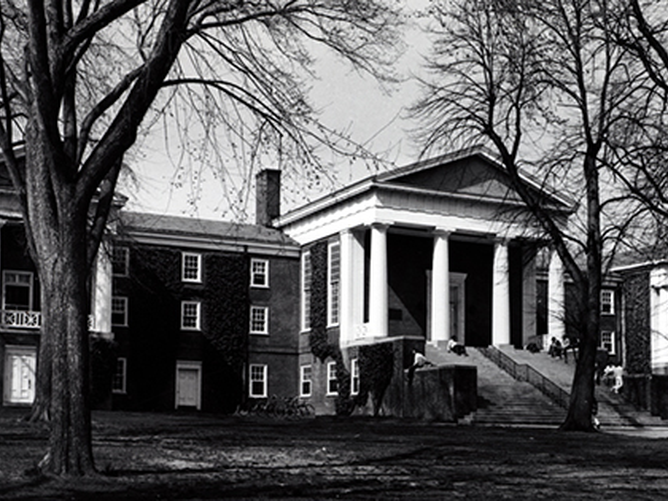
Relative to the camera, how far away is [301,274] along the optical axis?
56.5 meters

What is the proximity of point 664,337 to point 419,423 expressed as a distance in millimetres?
32629

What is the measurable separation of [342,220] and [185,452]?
32.9m

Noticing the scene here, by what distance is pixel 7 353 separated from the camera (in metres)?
49.5

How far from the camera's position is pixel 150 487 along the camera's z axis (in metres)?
15.7

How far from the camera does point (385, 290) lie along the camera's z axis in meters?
50.4

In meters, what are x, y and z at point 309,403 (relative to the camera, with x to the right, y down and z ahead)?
(-1.09, 6.77, 54.30)

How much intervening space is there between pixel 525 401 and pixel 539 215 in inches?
528

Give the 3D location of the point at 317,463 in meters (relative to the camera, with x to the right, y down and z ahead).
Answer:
(-0.26, 3.32, 19.08)

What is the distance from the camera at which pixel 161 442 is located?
2175 centimetres

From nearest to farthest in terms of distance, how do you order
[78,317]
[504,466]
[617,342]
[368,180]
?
[78,317]
[504,466]
[368,180]
[617,342]

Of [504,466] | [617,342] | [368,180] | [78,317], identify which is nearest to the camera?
[78,317]

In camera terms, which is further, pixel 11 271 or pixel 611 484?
pixel 11 271

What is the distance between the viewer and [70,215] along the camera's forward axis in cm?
1633

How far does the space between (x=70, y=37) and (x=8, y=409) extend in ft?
72.6

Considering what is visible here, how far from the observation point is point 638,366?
64.4 metres

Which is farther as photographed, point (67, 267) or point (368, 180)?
point (368, 180)

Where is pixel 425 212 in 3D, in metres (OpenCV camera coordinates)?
(3.86, -1.61, 51.82)

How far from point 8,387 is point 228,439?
1127 inches

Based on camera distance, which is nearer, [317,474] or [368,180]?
[317,474]

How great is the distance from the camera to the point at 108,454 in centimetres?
1897

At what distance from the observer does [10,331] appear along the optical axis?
4969 cm

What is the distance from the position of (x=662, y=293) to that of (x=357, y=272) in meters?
20.9
